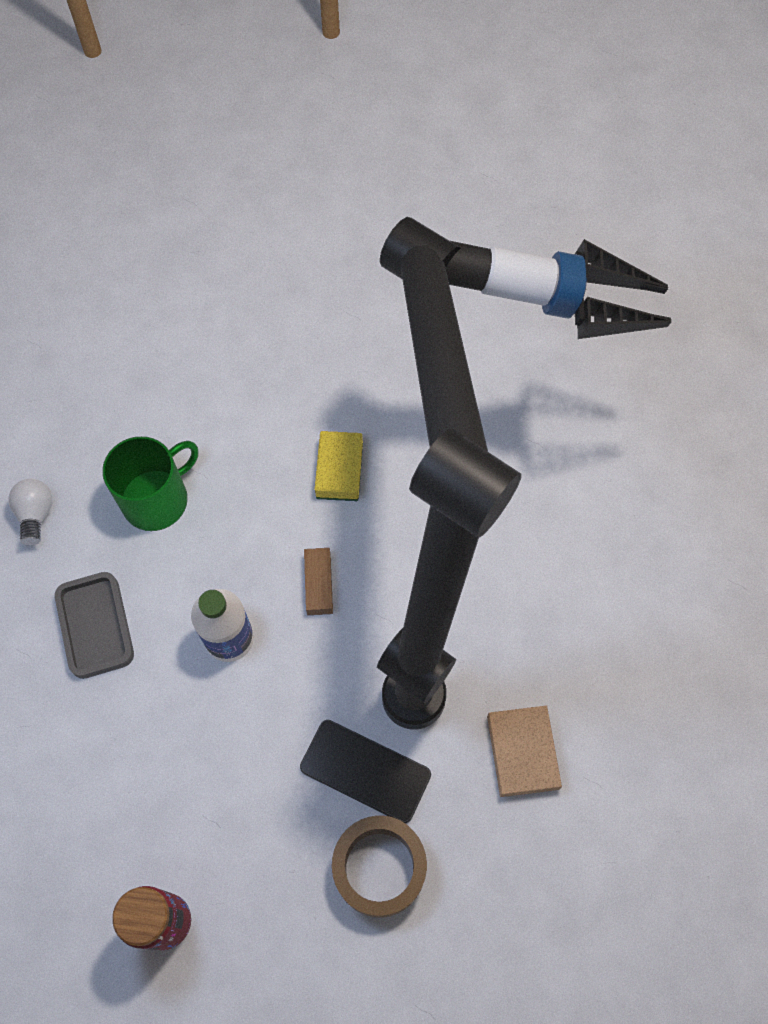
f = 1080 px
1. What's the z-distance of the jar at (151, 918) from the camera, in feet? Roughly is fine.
4 feet
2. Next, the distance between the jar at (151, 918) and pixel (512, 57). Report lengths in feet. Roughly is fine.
4 feet
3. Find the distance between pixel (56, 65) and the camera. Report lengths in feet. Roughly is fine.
6 feet
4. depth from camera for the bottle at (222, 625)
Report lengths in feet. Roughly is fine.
4 feet
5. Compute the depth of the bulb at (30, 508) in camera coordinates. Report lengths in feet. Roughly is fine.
4 feet
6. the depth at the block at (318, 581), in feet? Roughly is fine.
4 feet
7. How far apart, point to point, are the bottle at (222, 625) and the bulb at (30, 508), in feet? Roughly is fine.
1 foot
